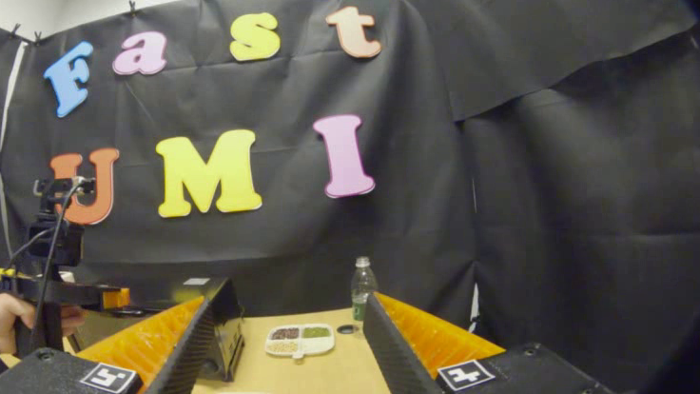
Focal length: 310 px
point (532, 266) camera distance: 77.3 centimeters
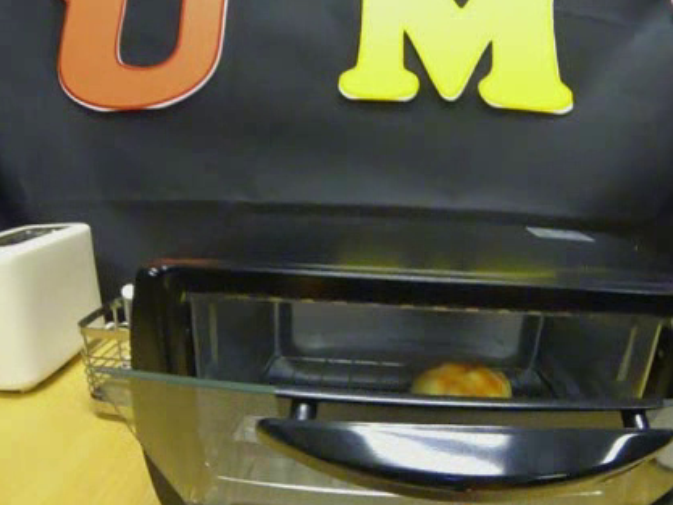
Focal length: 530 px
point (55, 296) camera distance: 48.3 centimeters
